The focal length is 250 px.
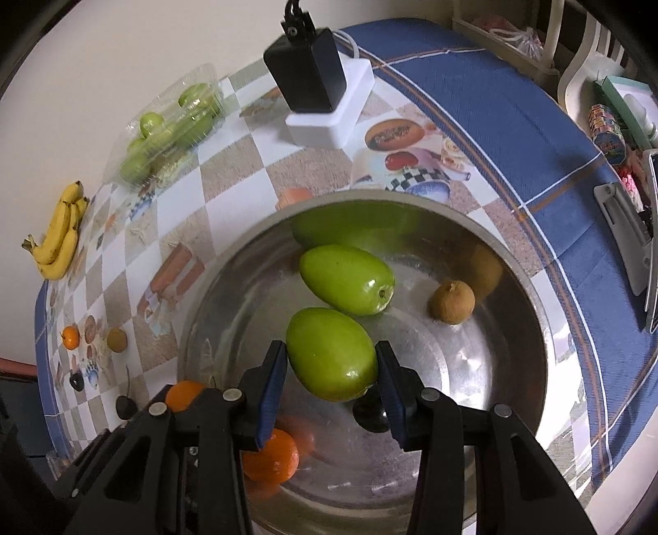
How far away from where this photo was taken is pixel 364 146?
0.611 ft

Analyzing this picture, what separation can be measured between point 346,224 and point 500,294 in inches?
4.05

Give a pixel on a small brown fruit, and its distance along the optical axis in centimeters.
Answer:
(451, 301), 12.6 centimeters

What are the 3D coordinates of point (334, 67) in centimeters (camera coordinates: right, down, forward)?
(0.5, -15.9, 13.6)

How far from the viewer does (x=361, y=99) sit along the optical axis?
18.8 centimetres

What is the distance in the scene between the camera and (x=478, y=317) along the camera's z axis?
0.444 feet

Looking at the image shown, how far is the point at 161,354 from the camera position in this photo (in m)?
0.190

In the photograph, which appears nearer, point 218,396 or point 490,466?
point 490,466

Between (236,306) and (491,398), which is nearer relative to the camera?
(491,398)

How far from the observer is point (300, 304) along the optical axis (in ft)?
0.553

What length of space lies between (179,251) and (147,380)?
133mm

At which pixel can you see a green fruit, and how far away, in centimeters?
(329, 354), 10.3 centimeters

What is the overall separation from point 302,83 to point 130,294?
0.264 metres

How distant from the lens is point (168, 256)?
210mm

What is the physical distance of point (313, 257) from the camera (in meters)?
0.144

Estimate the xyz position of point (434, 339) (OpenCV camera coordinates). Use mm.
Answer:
(66, 35, 144)

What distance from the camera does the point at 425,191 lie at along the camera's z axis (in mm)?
165

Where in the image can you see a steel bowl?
(530,371)

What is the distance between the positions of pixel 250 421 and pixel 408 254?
12.9 centimetres

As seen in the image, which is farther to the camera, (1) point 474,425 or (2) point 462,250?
(2) point 462,250
